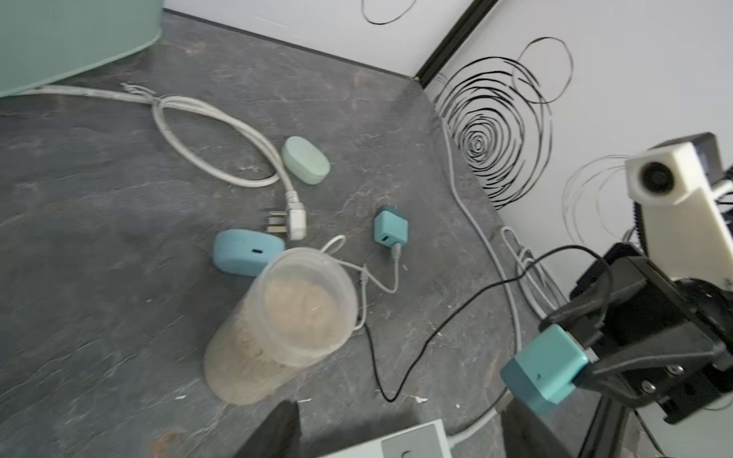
### Is the spot at pixel column 674, row 240 at less than 9 cm from the camera? (yes/no)
No.

### Is the spot at pixel column 249, row 393 at less than 10 cm from the camera? (yes/no)
No.

### Is the spot at pixel column 188, row 269 at less than 70 cm from the camera? (yes/no)
Yes.

### Is the spot at pixel column 676, row 299 at less than 40 cm from the camera? (yes/no)
Yes.

